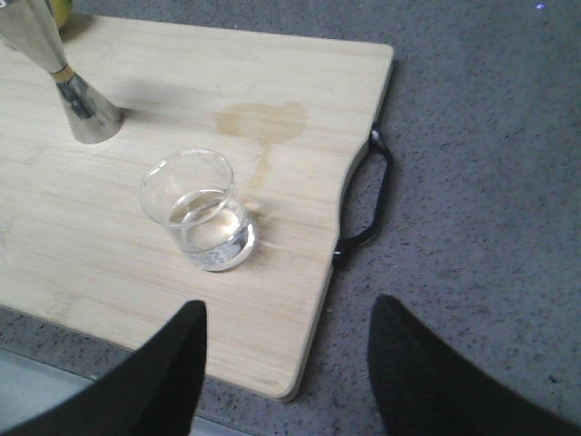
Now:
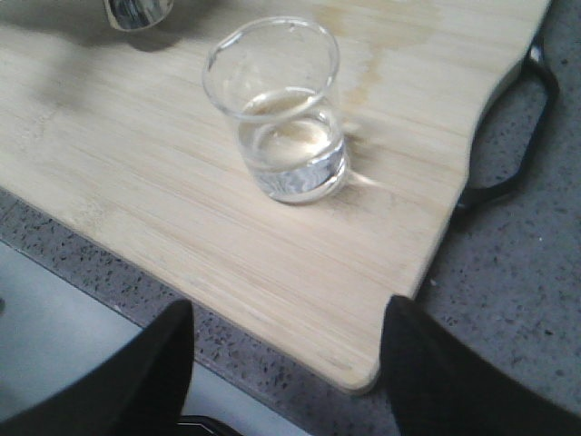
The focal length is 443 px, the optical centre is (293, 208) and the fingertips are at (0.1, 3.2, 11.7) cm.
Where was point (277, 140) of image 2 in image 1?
[200, 226]
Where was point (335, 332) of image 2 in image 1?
[263, 360]
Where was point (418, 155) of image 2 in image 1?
[304, 221]
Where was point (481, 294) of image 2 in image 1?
[361, 312]
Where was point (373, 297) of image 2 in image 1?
[286, 329]
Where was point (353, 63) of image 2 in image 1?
[250, 156]
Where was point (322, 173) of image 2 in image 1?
[236, 247]
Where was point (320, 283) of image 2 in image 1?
[248, 327]
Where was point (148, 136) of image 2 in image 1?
[98, 235]
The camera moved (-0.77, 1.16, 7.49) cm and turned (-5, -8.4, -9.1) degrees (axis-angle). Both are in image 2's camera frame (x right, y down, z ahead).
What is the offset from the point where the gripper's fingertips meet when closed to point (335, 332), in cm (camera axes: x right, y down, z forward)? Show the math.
In image 1: (263, 360)
Lens distortion: small
With the camera's turn undone = (263, 360) rotated by (5, 8.4, 9.1) degrees = (308, 316)
Disparity in x = 308 - 335 = -27 px
Pixels from centre = 308 - 293 = 15 px
Depth = (focal length * move right - pixels from centre * move ahead) / disparity = (443 * (-0.77) - 15 * 7.49) / (-27) = (-341.11 - 112.35) / (-27) = -453.46 / (-27) = 16.8 cm
Right of the camera = (x - centre x) * depth / focal length = (335 - 293) * 16.8 / 443 = 1.6 cm
Down from the camera = (y - centre y) * depth / focal length = (332 - 208) * 16.8 / 443 = 4.7 cm
From the fingertips = (right, down, depth) - fingertips = (1.6, 4.7, 16.8) - (0.1, 3.2, 11.7) = (1.5, 1.5, 5.1) cm
Between the fingers? no
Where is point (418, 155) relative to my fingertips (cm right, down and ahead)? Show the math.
In image 1: (304, 221)
Lens distortion: small
With the camera's turn undone = (304, 221) rotated by (5, 8.4, 9.1) degrees = (370, 189)
Disparity in x = 370 - 418 = -48 px
Pixels from centre = 370 - 293 = 77 px
Depth = (focal length * move right - pixels from centre * move ahead) / disparity = (443 * (-0.77) - 77 * 7.49) / (-48) = (-341.11 - 576.73) / (-48) = -917.84 / (-48) = 19.1 cm
Right of the camera = (x - centre x) * depth / focal length = (418 - 293) * 19.1 / 443 = 5.4 cm
Down from the camera = (y - centre y) * depth / focal length = (155 - 208) * 19.1 / 443 = -2.3 cm
From the fingertips = (right, down, depth) - fingertips = (5.4, -2.3, 19.1) - (0.1, 3.2, 11.7) = (5.3, -5.5, 7.4) cm
Between the fingers? no
